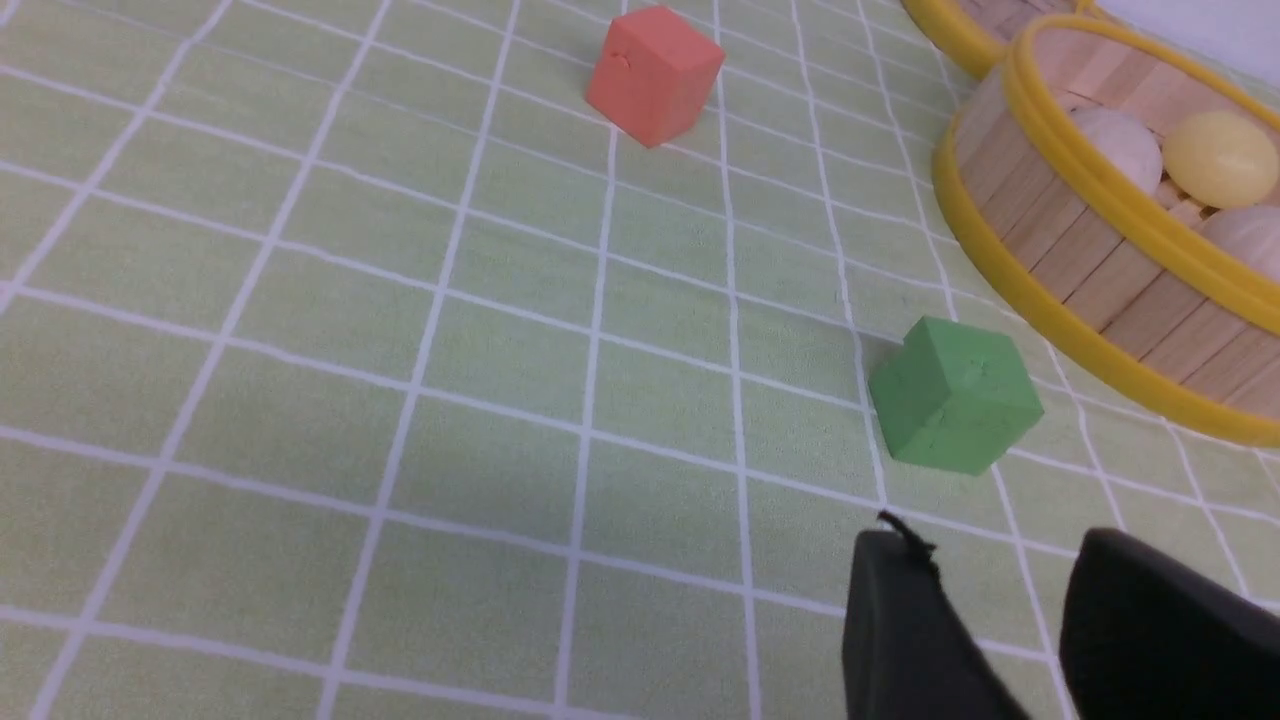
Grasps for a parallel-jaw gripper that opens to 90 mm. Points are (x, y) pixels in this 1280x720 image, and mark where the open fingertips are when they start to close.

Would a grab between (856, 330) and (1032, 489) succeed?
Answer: Yes

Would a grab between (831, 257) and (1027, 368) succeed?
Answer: No

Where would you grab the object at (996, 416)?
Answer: [[825, 347], [1046, 478]]

